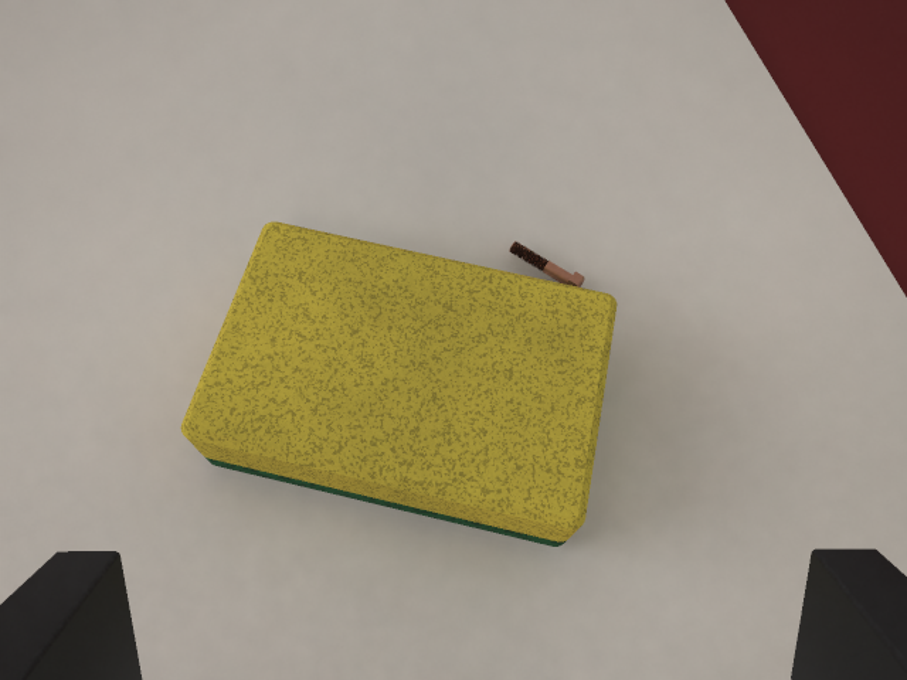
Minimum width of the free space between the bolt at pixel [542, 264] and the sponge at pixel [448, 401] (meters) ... 0.01 meters
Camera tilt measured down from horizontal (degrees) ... 65°
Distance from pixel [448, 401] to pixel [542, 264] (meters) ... 0.06 meters
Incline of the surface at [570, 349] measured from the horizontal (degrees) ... 0°
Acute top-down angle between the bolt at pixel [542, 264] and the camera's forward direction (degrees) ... 60°
